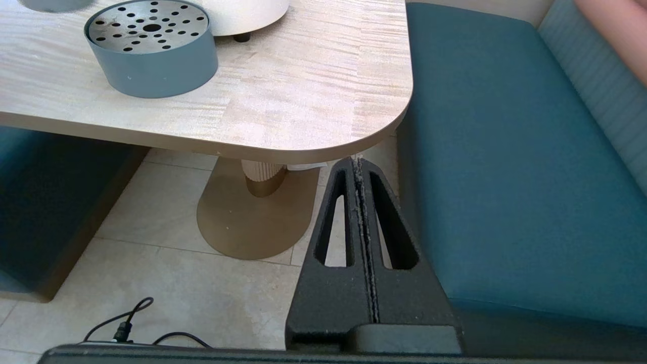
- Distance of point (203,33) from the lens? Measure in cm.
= 33.6
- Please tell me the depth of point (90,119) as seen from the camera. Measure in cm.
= 32.1
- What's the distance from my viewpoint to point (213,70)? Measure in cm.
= 37.7
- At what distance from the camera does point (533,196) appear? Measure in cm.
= 69.1
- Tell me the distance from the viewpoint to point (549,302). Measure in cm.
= 56.1
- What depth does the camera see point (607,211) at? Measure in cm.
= 68.7
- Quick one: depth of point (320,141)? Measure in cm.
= 32.5
